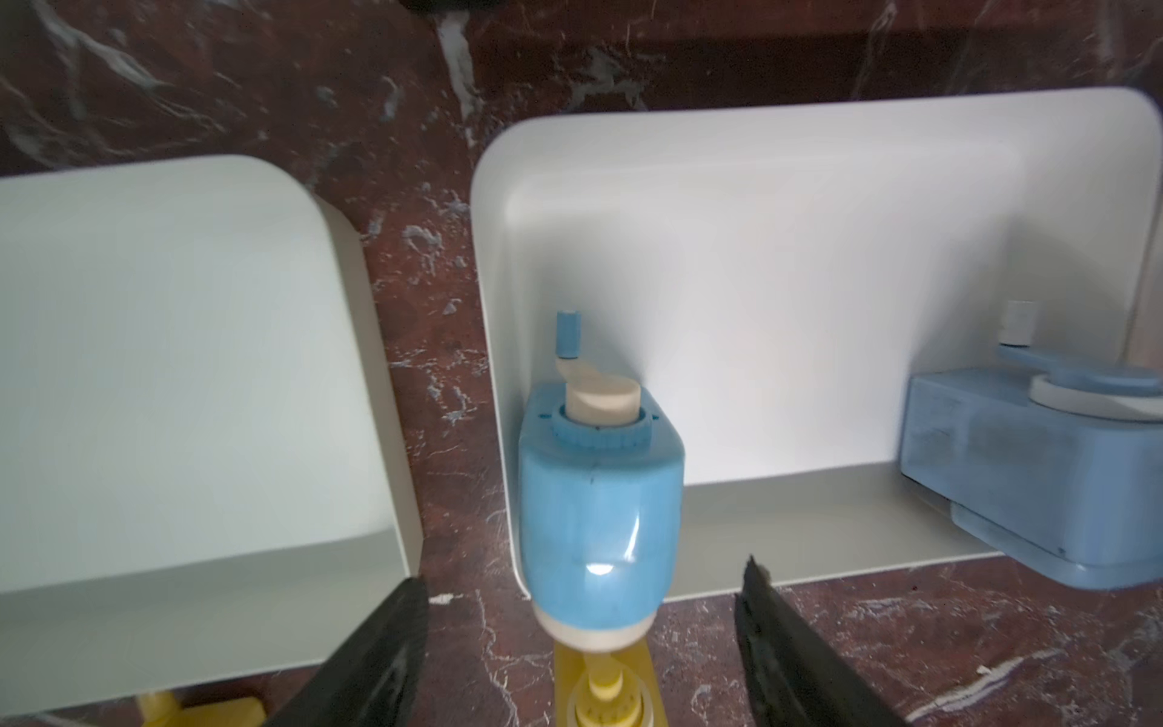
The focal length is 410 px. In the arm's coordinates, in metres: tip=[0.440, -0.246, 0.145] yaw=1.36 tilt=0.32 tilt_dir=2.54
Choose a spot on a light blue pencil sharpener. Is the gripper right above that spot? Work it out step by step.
Light blue pencil sharpener: at (599, 468)
Spot straight below the gripper: (570, 526)
Error right in the image ≈ 0.009 m
Error up in the image ≈ 0.017 m
Image right, in the arm's axes = (cos(yaw), sin(yaw)) = (cos(1.36), sin(1.36)) = (0.209, 0.978)
Image up, in the arm's axes = (-sin(yaw), cos(yaw)) = (-0.978, 0.209)
Move = error right * image right + error up * image up = 0.009 * (0.209, 0.978) + 0.017 * (-0.978, 0.209) = (-0.015, 0.012) m
Target = tip + move = (0.440, -0.246) + (-0.015, 0.012) = (0.425, -0.234) m
Distance to move = sqrt((-0.015)^2 + 0.012^2) = 0.019 m
Lined up (within 0.02 m)? 0.019 < 0.02, so yes
